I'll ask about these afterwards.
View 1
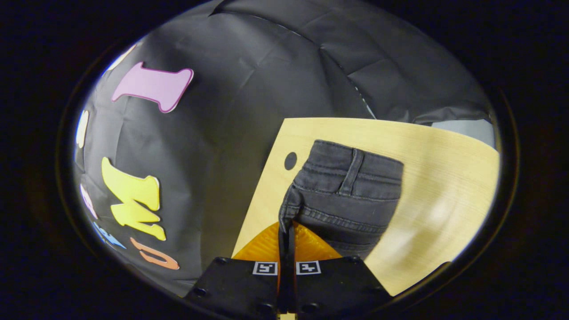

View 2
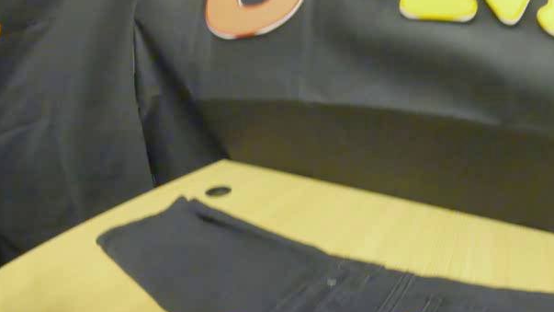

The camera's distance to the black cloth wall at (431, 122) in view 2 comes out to 43.7 centimetres.
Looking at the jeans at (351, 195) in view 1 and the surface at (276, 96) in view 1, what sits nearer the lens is the jeans at (351, 195) in view 1.
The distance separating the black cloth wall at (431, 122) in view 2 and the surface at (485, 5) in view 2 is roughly 26.2 centimetres.
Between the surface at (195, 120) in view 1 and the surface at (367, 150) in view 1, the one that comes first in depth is the surface at (367, 150) in view 1.
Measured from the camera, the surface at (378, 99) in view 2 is 45.0 centimetres away.
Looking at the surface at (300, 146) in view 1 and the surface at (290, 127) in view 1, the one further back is the surface at (290, 127) in view 1.
